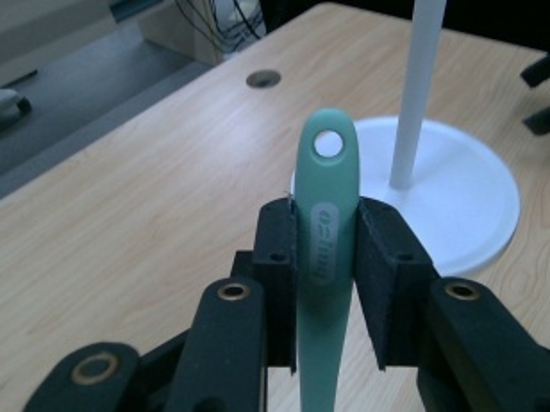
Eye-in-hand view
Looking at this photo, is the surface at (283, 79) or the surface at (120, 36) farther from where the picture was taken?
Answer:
The surface at (120, 36).
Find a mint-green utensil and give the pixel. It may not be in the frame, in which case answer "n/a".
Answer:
(324, 227)
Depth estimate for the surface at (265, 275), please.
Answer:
About 7.7 cm.
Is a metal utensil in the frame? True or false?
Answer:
False.
